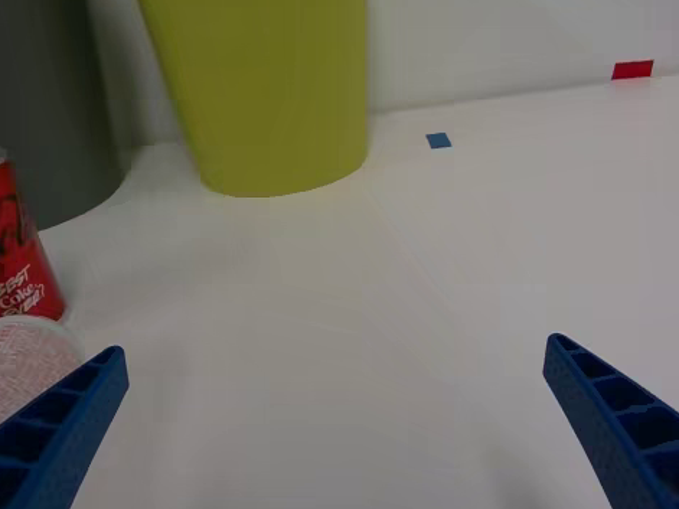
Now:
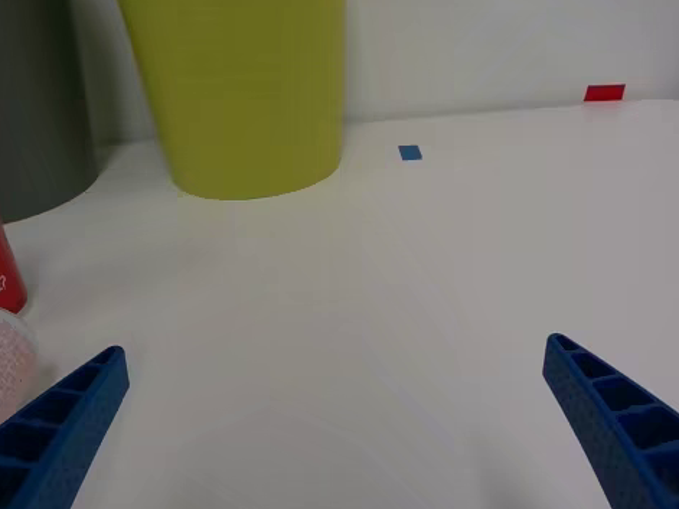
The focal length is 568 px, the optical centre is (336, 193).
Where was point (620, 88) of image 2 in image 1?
[648, 64]
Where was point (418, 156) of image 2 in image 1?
[447, 144]
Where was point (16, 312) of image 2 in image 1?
[57, 319]
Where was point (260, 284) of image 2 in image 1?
[298, 282]
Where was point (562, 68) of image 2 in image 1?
[589, 47]
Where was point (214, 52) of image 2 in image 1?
[237, 48]
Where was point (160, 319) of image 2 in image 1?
[200, 322]
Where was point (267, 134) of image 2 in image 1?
[294, 129]
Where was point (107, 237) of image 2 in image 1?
[139, 240]
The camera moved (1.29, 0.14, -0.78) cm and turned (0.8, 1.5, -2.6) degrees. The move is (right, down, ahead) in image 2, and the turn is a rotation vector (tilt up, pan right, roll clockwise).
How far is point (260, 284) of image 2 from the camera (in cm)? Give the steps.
Match in image 1: (298, 282)
Lens distortion: small
With the camera's turn undone = (298, 282) rotated by (-0.8, -1.5, 2.6) degrees = (279, 288)
Shift in x = 279 - 260 = 19 px
Pixels from centre = 279 - 336 = -57 px
Depth = (focal length * move right - pixels from centre * move ahead) / shift = (568 * 1.29 - (-57) * (-0.78)) / 19 = (732.72 - 44.46) / 19 = 688.26 / 19 = 36.2 cm
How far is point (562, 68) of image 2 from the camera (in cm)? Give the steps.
Match in image 1: (589, 47)
Lens distortion: small
With the camera's turn undone = (589, 47) rotated by (-0.8, -1.5, 2.6) degrees = (577, 68)
Shift in x = 577 - 562 = 15 px
Pixels from centre = 577 - 336 = 241 px
Depth = (focal length * move right - pixels from centre * move ahead) / shift = (568 * 1.29 - 241 * (-0.78)) / 15 = (732.72 - (-187.98)) / 15 = 920.7 / 15 = 61.4 cm
